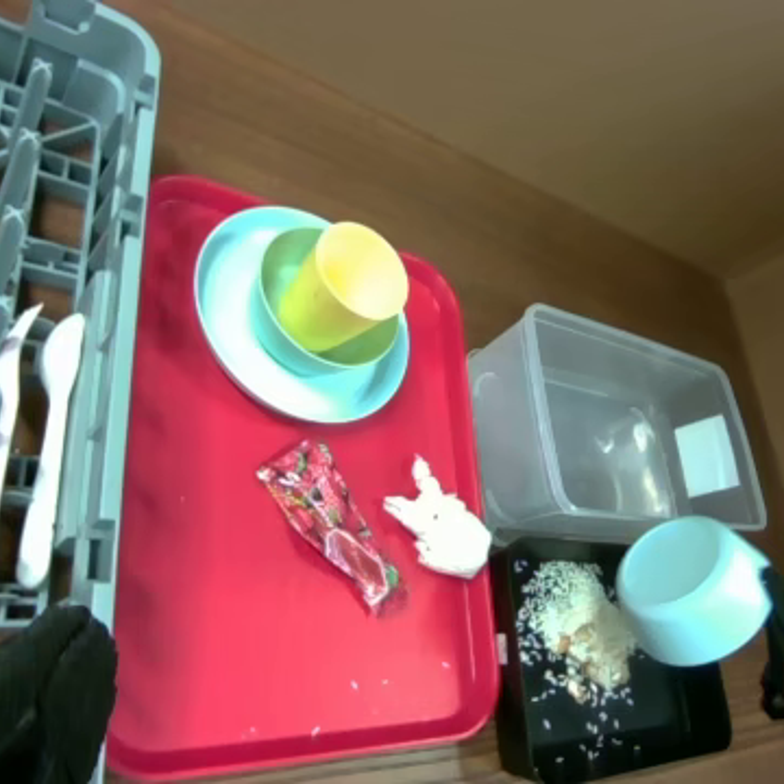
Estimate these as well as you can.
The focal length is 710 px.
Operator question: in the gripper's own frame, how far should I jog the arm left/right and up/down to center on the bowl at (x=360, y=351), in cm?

left 6.9 / down 13.2

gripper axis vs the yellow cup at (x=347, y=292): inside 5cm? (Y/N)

N

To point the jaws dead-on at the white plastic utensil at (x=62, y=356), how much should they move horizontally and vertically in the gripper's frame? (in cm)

left 21.9 / down 8.3

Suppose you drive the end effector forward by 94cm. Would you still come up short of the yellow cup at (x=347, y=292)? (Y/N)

N

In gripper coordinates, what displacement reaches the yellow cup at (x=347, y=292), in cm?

left 7.1 / down 7.8 / forward 39.1

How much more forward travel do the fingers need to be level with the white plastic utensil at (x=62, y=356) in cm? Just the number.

29.3

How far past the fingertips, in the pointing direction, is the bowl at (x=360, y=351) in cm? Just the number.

41.7

